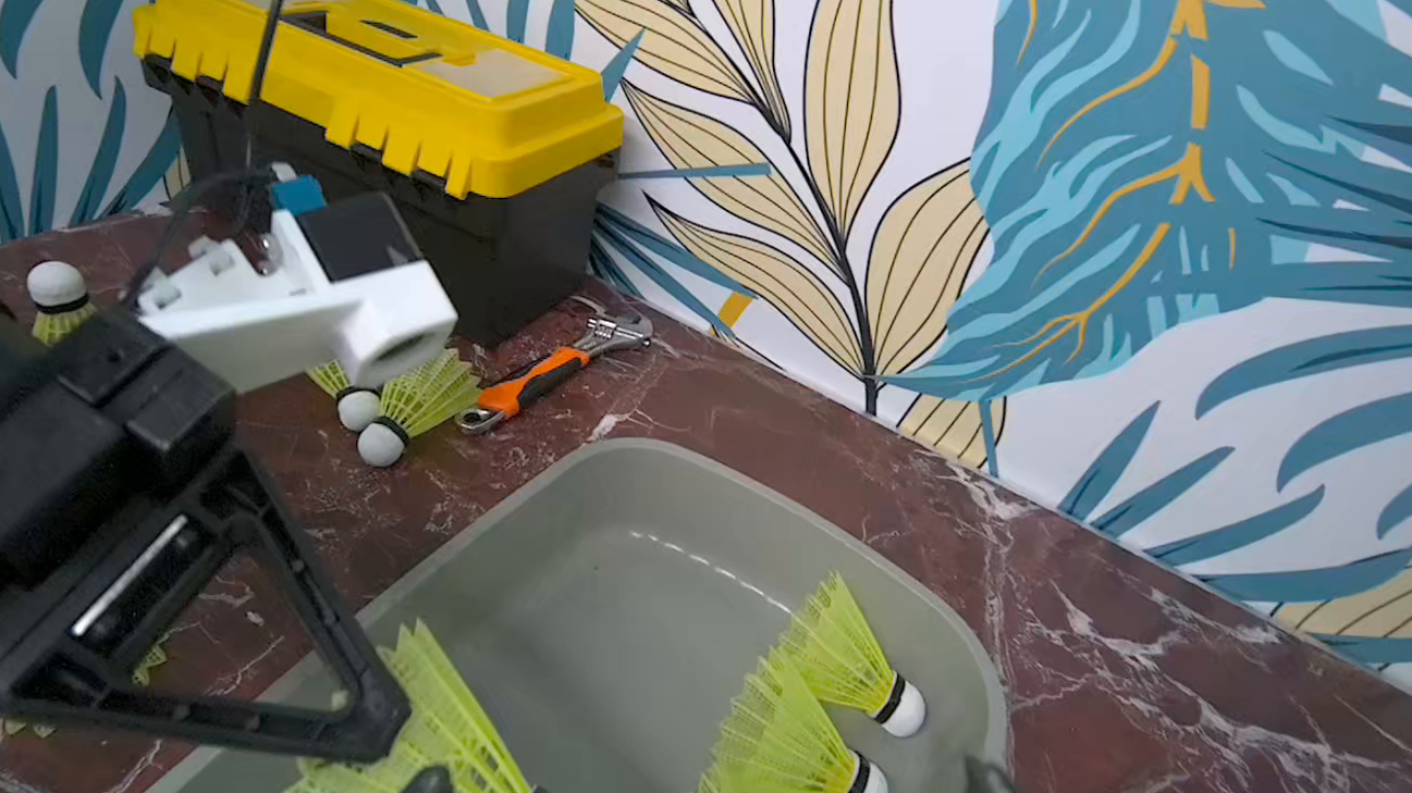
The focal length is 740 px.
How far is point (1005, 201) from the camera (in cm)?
53.5
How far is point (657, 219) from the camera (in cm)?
68.5
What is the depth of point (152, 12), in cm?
56.4
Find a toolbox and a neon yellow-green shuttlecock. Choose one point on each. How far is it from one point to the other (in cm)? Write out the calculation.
Toolbox: at (413, 108), depth: about 49.4 cm
Neon yellow-green shuttlecock: at (783, 756), depth: about 32.0 cm
Difference in the image plane: about 39.8 cm
Depth difference = 49.4 - 32.0 = 17.4 cm
Straight-line distance = sqrt(difference in the image plane^2 + depth difference^2) = sqrt(39.8^2 + 17.4^2) = 43.4 cm
